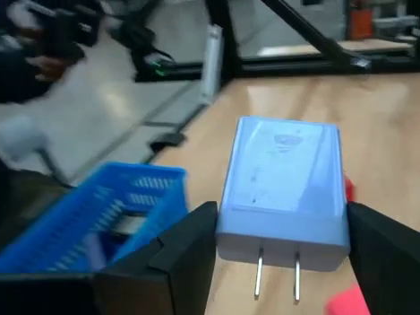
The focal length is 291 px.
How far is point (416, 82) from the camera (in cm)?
44.2
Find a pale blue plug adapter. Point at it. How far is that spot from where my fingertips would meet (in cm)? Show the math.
Where the fingertips would meet: at (279, 211), depth: about 10.9 cm
Pale blue plug adapter: at (285, 192), depth: about 10.1 cm
Forward = object depth - fingertip depth = 10.1 - 10.9 = -0.8 cm
Right of the fingertips: about 0.1 cm
Down from the fingertips: about -0.8 cm
Distance = sqrt(forward^2 + right^2 + down^2) = sqrt((-0.8)^2 + 0.1^2 + (-0.8)^2) = 1.1 cm
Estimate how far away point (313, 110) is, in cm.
43.6
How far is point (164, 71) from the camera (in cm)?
68.2
